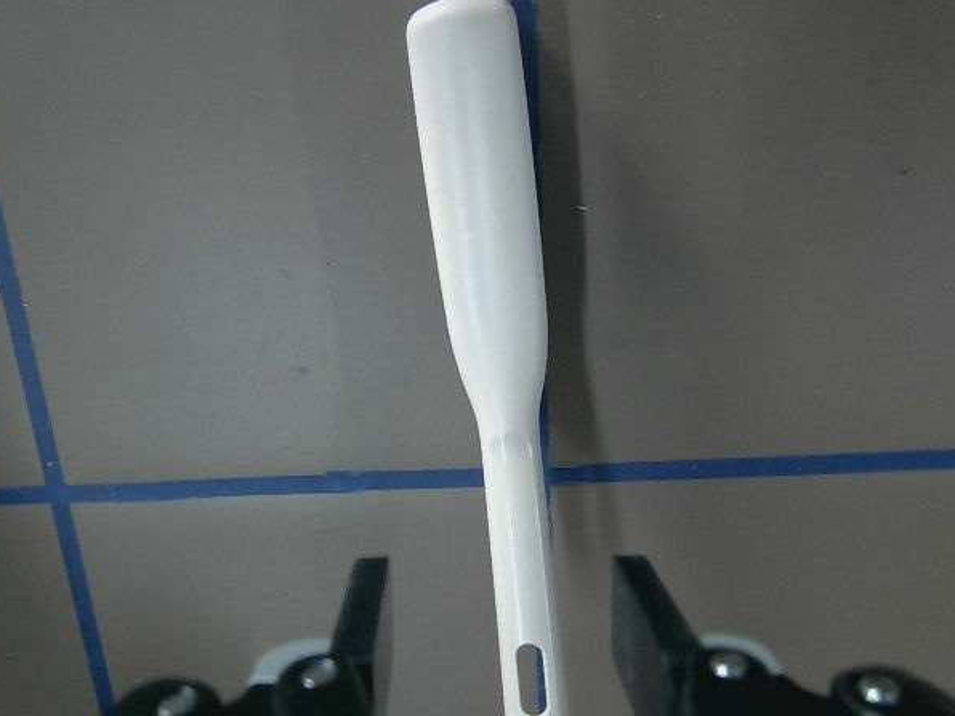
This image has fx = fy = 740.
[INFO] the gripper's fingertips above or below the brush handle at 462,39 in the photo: below
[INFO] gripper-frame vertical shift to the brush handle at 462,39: up 0.147 meters
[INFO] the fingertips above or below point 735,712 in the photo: above
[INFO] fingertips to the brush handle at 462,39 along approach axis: 0.098 meters
